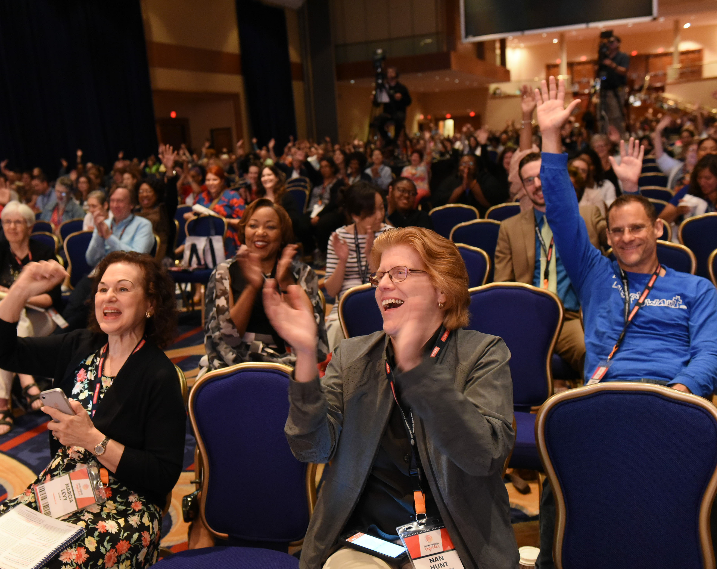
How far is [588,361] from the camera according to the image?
96.3 inches

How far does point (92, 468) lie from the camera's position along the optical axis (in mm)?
1817

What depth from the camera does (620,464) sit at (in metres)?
1.51

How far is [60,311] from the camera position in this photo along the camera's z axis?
4.46 metres

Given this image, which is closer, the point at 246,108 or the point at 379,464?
the point at 379,464

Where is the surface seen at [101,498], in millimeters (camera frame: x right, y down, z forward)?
(-739, 615, 1789)

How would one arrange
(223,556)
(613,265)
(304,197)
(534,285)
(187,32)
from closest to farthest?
(223,556)
(613,265)
(534,285)
(304,197)
(187,32)

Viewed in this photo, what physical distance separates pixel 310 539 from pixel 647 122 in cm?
1719

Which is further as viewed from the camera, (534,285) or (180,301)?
(180,301)

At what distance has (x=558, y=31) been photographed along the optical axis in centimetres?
1066

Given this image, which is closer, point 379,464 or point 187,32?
point 379,464

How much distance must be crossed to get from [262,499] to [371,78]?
18.7 m

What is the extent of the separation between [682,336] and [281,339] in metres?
1.59

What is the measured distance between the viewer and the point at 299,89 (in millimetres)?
19469

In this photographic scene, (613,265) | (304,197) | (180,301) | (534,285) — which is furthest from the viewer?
(304,197)

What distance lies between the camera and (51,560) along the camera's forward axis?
1631 millimetres

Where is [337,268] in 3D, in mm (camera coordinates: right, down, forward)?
(-109, -87, 3295)

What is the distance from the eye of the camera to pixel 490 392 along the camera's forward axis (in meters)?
1.39

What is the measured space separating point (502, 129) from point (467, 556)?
81.9 ft

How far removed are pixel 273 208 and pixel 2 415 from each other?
2.37m

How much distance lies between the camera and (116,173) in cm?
926

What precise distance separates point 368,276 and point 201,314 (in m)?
2.97

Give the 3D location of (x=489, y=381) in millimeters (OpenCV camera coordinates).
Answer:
(296, 220, 1408)
